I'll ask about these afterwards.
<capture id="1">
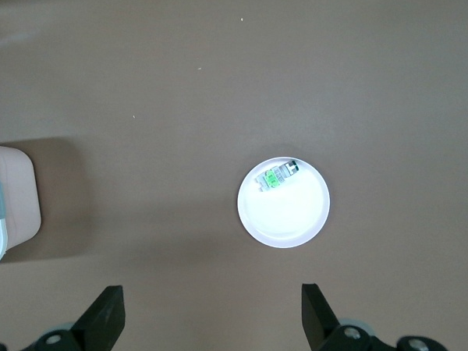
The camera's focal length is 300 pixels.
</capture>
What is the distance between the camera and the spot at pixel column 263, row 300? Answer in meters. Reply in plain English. The distance from the camera to the spot at pixel column 263, row 300 is 0.63 m.
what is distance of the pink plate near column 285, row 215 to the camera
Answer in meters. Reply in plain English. The depth of the pink plate near column 285, row 215 is 0.62 m.
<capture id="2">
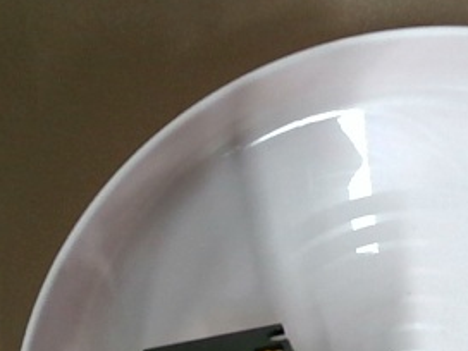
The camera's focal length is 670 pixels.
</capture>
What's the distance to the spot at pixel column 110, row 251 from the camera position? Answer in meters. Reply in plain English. Relative to the camera, the spot at pixel column 110, row 251 sits at a depth of 0.15 m.
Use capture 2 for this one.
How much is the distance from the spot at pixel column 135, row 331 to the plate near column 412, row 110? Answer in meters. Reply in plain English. Measured in 3D, the distance from the spot at pixel column 135, row 331 to the plate near column 412, row 110 is 0.08 m.
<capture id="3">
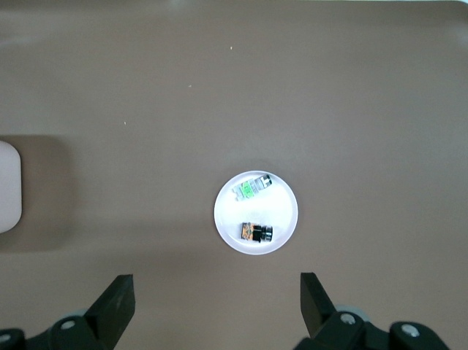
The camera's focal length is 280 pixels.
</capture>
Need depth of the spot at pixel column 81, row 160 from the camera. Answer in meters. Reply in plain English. The spot at pixel column 81, row 160 has a depth from the camera of 0.62 m.
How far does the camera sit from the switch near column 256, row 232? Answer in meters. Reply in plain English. Seen from the camera, the switch near column 256, row 232 lies at a depth of 0.61 m.
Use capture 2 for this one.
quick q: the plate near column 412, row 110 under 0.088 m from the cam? no
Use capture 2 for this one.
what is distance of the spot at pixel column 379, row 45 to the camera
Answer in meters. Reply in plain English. The distance between the camera and the spot at pixel column 379, row 45 comes out to 0.14 m.
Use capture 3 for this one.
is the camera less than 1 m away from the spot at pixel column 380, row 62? yes
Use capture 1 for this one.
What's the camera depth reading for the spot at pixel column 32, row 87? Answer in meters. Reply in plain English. Relative to the camera, the spot at pixel column 32, row 87 sits at a depth of 0.63 m.
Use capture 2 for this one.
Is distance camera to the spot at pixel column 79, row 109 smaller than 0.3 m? yes
